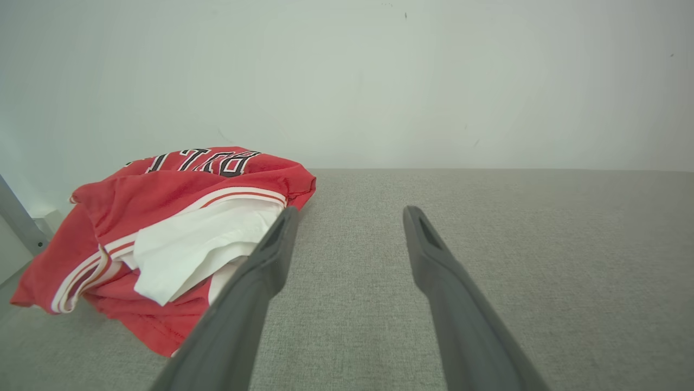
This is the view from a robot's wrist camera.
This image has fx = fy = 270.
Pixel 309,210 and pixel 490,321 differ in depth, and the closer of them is pixel 490,321.
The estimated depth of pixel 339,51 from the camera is 51.7 centimetres.
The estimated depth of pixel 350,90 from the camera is 55.3 centimetres.
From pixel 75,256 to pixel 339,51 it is 51.7 centimetres.
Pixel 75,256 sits 20.7 centimetres from the camera.
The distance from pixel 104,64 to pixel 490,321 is 80.0 centimetres.
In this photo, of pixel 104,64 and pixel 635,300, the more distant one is pixel 104,64.
